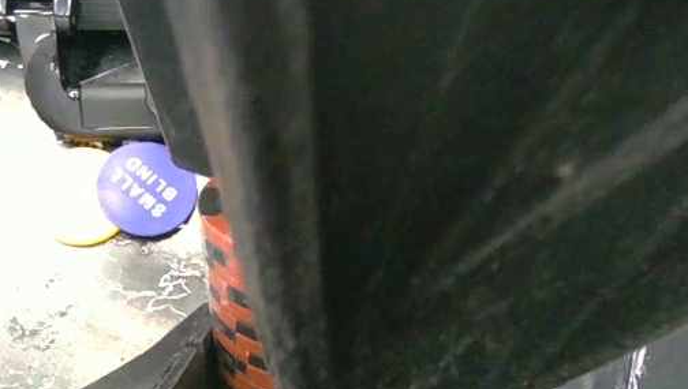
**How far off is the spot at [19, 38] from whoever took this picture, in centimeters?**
26.5

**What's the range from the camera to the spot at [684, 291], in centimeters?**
5.2

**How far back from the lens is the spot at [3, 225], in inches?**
10.6

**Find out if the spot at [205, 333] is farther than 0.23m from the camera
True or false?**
False.

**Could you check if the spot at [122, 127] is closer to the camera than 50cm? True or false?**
True.

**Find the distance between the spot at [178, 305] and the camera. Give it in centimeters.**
27.3

